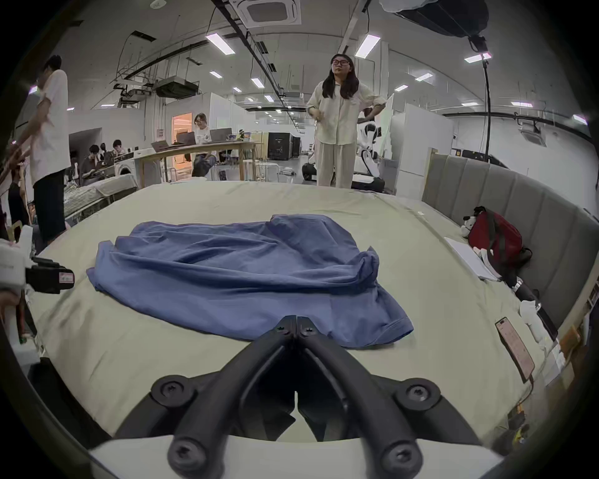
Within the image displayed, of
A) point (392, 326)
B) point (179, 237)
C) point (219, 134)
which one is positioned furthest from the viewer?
point (219, 134)

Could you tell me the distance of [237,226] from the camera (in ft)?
1.457

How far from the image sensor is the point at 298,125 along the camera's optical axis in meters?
6.944

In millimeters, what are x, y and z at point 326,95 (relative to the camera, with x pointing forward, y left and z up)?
(1126, -221, 1174)

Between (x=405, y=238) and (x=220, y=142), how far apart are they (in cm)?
210.9

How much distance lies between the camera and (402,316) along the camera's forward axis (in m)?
0.194

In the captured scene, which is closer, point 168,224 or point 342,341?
point 342,341

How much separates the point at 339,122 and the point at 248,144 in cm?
99.7

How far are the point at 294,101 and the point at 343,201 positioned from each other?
8.277m

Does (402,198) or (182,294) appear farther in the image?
(402,198)

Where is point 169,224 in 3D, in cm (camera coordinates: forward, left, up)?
(43.6, 38.8, 4.6)

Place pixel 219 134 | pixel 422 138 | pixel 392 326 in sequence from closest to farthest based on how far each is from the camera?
pixel 392 326 < pixel 219 134 < pixel 422 138

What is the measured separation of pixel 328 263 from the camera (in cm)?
30.5

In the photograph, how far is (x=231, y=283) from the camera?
0.251 metres

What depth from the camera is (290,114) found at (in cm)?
666.5

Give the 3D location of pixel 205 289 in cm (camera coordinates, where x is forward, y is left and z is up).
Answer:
(24.8, 14.9, -7.9)

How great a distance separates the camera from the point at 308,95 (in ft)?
20.374

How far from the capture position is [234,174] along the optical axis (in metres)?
3.200

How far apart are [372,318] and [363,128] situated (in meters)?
2.996

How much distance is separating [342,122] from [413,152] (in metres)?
2.046

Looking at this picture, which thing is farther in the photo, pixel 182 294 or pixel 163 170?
pixel 163 170

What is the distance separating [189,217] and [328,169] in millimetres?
1254

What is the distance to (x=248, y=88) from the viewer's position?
5.545 metres
